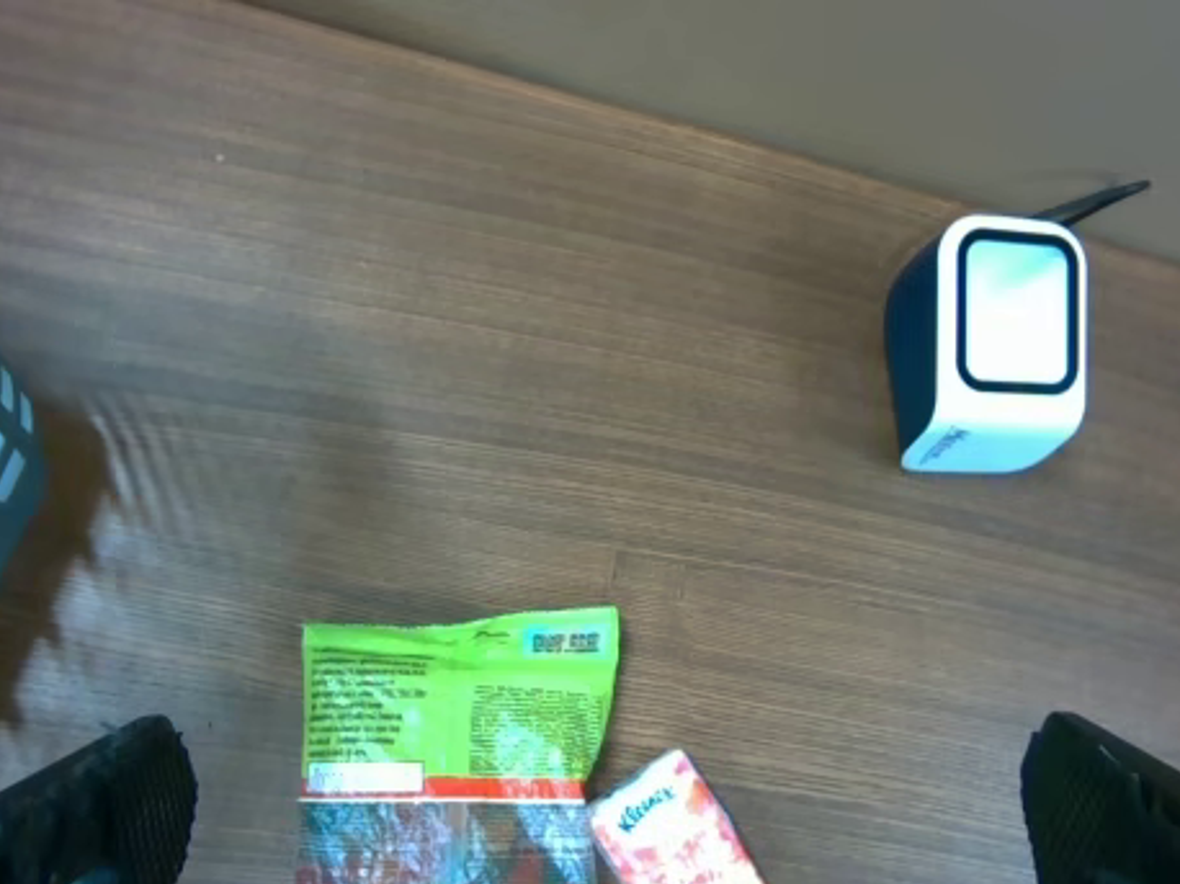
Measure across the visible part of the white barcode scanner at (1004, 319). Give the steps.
True size ≈ 10.5 cm
Opposite edges: (891, 287), (1085, 342)
Apparent size = √((1085 - 891)² + (342 - 287)²) = 202 px
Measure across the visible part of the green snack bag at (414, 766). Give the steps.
True size ≈ 12.1 cm
Opposite edges: (302, 766), (591, 766)
Apparent size = 591 - 302 = 289 px
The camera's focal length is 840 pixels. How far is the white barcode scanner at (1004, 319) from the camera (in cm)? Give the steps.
Distance = focal length · true size / apparent size = 840 · 10.5 / 202 = 43.7 cm
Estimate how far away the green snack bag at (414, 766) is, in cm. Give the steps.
Distance = focal length · true size / apparent size = 840 · 12.1 / 289 = 35.2 cm
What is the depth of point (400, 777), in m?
0.348
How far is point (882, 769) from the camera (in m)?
0.415
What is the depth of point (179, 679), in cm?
37.0
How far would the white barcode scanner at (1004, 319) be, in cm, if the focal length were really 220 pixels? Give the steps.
Distance = focal length · true size / apparent size = 220 · 10.5 / 202 = 11.4 cm
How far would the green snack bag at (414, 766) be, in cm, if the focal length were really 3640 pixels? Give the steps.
Distance = focal length · true size / apparent size = 3640 · 12.1 / 289 = 152.4 cm
